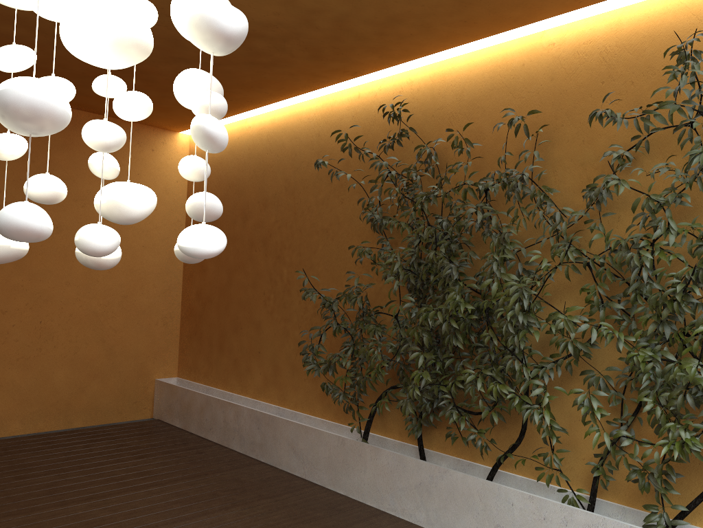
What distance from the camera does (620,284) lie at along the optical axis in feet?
9.90

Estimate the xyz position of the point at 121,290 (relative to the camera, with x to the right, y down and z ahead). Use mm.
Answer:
(-2286, 263, 6062)

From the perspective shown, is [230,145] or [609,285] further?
[230,145]

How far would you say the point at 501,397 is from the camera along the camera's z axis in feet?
11.5

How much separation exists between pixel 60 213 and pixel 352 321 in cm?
304

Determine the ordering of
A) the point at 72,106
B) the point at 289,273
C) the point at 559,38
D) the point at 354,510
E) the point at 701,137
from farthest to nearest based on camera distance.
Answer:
the point at 72,106 → the point at 289,273 → the point at 354,510 → the point at 559,38 → the point at 701,137

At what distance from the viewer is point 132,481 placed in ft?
14.1

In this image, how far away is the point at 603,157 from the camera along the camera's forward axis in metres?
3.13

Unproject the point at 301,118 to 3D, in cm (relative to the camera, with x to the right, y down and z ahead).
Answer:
(-42, -124, 518)

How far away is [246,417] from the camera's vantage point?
16.7 feet

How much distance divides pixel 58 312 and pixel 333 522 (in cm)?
344

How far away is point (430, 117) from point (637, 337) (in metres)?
2.04

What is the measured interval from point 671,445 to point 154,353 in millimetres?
5029

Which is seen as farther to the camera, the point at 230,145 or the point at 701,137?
the point at 230,145

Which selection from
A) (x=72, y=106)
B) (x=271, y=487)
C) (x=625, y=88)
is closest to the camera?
(x=625, y=88)

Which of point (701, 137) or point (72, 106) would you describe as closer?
point (701, 137)

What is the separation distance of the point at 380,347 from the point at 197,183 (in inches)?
137

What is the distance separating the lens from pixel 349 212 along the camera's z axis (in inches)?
185

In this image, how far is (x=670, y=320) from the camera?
299 centimetres

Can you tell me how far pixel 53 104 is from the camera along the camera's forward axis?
89 centimetres

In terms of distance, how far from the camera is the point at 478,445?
337 cm

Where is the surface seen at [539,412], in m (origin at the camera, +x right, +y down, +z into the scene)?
(0.95, 0.75, 3.09)

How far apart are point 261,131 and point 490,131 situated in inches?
98.8
